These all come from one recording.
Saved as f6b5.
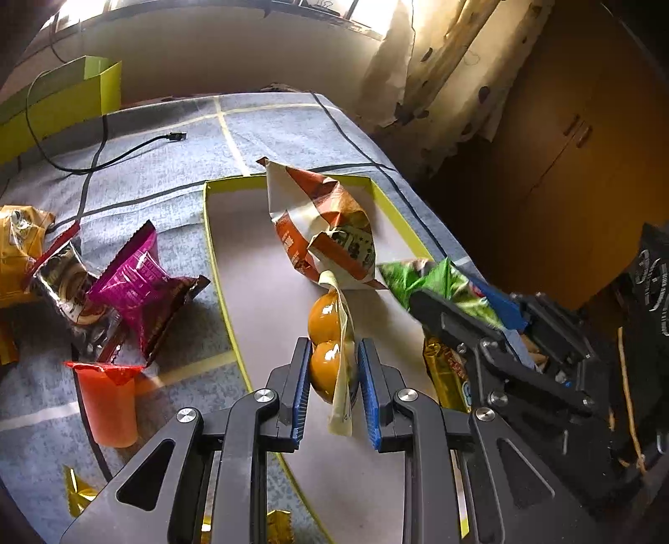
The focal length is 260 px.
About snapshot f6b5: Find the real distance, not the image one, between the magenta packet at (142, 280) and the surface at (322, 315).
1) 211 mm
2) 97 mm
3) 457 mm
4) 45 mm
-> 2
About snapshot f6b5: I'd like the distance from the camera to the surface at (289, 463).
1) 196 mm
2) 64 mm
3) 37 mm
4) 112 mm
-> 4
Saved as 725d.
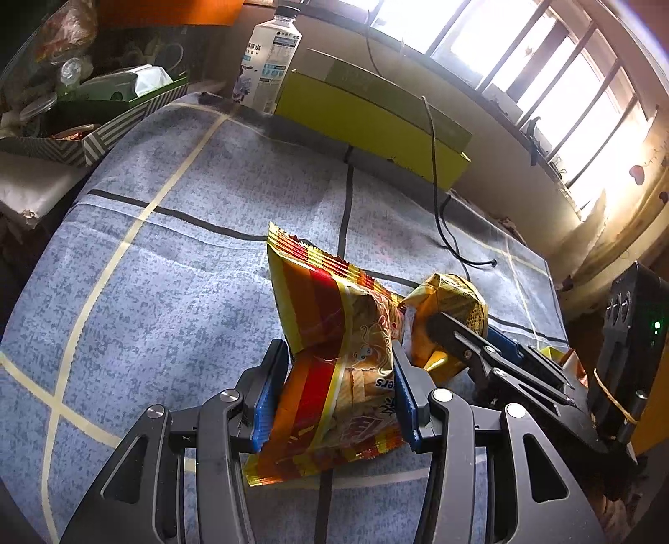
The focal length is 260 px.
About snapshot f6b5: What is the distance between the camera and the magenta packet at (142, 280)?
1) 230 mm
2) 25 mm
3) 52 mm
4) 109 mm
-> 4
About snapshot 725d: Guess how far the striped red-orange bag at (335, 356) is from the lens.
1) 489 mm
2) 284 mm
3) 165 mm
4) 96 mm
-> 4
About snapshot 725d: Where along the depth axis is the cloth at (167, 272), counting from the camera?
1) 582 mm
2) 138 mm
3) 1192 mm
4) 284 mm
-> 2
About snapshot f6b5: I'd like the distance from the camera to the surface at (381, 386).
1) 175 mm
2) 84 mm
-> 2
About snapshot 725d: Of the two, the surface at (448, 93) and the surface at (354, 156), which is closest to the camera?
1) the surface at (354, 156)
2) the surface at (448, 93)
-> 1
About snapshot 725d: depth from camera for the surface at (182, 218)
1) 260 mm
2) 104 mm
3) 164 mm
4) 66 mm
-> 3
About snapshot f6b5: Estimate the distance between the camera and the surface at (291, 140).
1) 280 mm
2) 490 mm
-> 1
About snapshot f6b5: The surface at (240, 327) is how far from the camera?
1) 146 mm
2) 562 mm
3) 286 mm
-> 1
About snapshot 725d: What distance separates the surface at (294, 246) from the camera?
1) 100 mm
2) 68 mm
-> 1
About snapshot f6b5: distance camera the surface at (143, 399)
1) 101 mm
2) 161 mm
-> 1
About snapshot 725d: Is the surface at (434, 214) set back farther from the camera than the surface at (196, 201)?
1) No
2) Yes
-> 2
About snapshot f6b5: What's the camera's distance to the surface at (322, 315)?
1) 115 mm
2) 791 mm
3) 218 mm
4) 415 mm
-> 1
